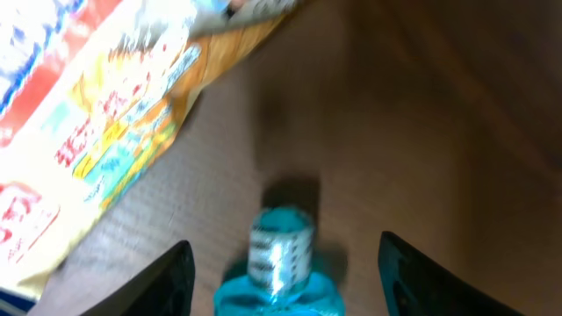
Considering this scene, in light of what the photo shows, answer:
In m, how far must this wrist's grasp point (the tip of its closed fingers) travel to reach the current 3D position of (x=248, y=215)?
0.070

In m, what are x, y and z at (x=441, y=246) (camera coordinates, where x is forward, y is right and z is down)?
(0.199, 0.115, 0.063)

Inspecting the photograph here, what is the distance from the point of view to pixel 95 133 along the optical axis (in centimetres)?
10.8

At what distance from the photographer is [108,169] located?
119mm

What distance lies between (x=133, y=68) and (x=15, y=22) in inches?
1.30

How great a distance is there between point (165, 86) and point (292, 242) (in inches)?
3.31

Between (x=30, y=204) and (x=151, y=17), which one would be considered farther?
(x=30, y=204)

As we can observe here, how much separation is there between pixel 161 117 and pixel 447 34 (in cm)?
15.7

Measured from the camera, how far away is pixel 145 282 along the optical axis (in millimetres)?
63

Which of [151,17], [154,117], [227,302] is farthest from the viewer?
[227,302]

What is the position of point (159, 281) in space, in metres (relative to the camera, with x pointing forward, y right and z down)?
(0.069, -0.029, 0.031)

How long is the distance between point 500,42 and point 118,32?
19.8 centimetres

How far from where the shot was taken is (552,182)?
0.204 metres

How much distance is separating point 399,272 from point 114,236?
14.2 cm

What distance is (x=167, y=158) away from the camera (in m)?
0.145

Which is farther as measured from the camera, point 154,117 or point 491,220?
point 491,220

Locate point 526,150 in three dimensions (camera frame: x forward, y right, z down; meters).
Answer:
(0.192, 0.169, -0.004)

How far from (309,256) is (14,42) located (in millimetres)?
139

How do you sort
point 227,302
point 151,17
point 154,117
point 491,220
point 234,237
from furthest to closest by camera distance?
point 491,220 → point 234,237 → point 227,302 → point 154,117 → point 151,17

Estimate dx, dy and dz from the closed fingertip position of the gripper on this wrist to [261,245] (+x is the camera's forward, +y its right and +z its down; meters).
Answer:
(0.036, -0.008, 0.006)

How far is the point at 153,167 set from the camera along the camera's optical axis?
145 millimetres

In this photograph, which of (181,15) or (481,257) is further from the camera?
(481,257)

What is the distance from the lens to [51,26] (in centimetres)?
8.5

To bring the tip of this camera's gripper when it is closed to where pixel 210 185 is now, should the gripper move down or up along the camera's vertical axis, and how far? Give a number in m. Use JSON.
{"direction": "up", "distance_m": 0.019}

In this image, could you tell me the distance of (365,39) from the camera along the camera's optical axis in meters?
0.149

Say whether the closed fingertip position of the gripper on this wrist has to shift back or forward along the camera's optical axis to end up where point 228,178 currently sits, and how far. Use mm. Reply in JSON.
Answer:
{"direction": "forward", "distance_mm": 60}

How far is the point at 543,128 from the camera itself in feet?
0.621
